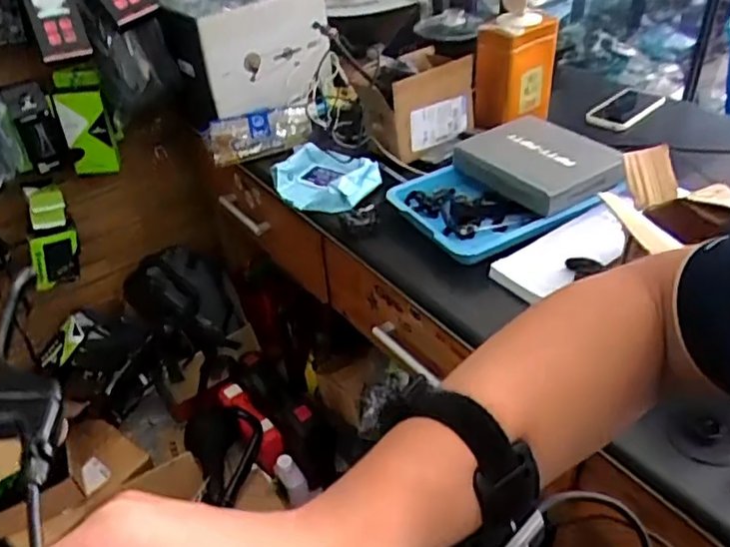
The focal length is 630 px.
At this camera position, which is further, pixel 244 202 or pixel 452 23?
pixel 244 202

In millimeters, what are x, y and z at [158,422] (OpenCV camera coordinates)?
(-597, 431, 1801)

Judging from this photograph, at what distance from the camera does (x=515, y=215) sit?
1043mm

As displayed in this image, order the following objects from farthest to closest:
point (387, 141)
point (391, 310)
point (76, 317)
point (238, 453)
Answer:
point (238, 453), point (76, 317), point (387, 141), point (391, 310)

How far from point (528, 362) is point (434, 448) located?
7.8 cm

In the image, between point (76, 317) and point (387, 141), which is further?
point (76, 317)

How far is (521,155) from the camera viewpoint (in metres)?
1.081

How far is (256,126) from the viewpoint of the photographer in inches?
48.01

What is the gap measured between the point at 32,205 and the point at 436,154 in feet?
2.807

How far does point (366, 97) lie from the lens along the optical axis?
1030 millimetres

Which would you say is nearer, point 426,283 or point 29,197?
point 426,283

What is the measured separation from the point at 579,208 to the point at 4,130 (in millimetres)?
1079

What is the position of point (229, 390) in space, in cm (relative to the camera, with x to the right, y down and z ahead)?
(-35.6, 30.8, 164.6)

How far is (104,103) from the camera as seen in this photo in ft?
4.303

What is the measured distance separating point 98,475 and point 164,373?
0.275m

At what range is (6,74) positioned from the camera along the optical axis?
4.001 feet

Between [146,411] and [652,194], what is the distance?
58.50 inches

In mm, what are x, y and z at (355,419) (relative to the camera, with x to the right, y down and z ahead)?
(-22, 305, 1326)

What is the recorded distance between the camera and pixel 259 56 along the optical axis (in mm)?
1225

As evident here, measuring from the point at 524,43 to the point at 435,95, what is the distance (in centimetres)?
19.1

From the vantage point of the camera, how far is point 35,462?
259 millimetres

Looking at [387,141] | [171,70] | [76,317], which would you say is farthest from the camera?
[76,317]

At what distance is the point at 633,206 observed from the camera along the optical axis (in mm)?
902
